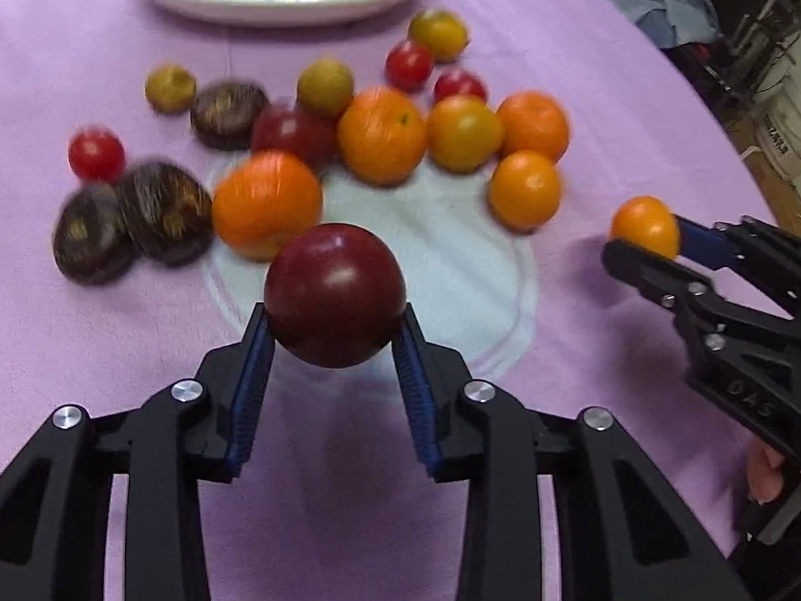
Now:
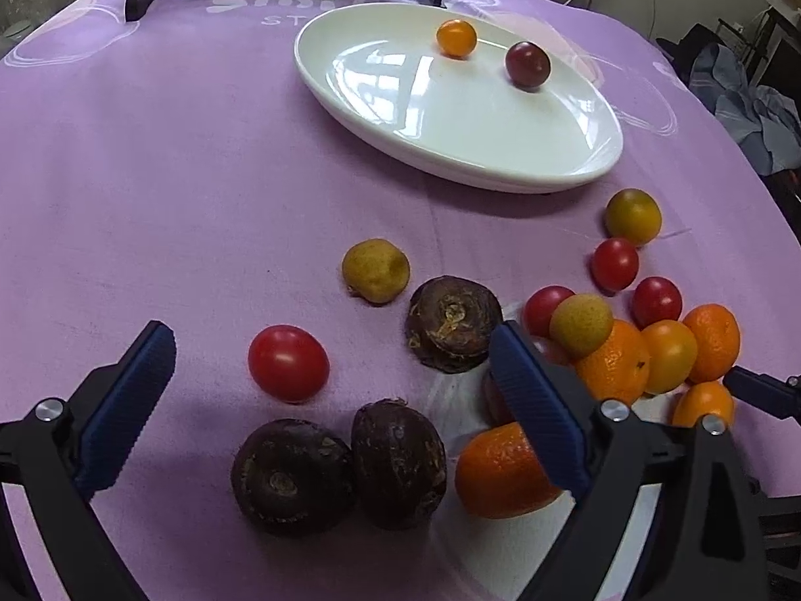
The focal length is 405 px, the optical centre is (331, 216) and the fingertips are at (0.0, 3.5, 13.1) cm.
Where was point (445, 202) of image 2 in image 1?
[245, 41]
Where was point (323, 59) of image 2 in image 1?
out of view
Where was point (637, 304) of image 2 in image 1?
[433, 93]
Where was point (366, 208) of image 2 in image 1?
[175, 56]
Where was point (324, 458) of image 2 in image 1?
[103, 202]
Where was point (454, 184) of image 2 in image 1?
[254, 29]
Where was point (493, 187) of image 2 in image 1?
[289, 23]
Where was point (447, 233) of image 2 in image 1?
[242, 61]
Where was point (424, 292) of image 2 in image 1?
[202, 94]
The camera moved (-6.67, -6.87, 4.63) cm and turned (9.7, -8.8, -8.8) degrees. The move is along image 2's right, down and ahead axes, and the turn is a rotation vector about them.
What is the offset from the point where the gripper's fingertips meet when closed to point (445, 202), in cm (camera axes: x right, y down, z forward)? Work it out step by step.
In image 1: (245, 41)
Lens distortion: too large to triangulate
Depth by eye ≈ 22.1 cm
Right of the camera ≈ 6.4 cm
Down from the camera ≈ -0.8 cm
Offset = (right, down, depth) − fingertips = (6.4, -0.8, 22.1) − (0.0, 3.5, 13.1) = (6.4, -4.3, 9.0) cm
Between the fingers? no
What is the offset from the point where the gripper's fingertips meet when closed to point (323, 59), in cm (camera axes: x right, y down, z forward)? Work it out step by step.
In image 1: out of view, so can't triangulate
Depth by eye ≈ 28.8 cm
Right of the camera ≈ -0.6 cm
Down from the camera ≈ -11.7 cm
Offset = (right, down, depth) − fingertips = (-0.6, -11.7, 28.8) − (0.0, 3.5, 13.1) = (-0.6, -15.2, 15.7) cm
Between the fingers? no
